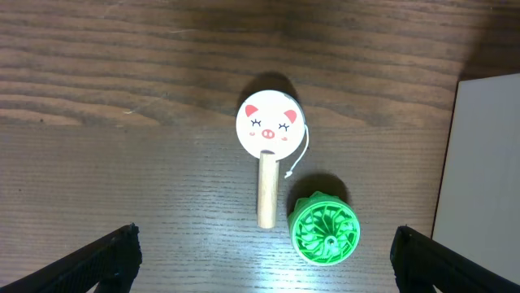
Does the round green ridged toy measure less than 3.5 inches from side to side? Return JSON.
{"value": true}

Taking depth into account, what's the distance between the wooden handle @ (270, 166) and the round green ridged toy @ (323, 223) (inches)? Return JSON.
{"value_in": 2.2}

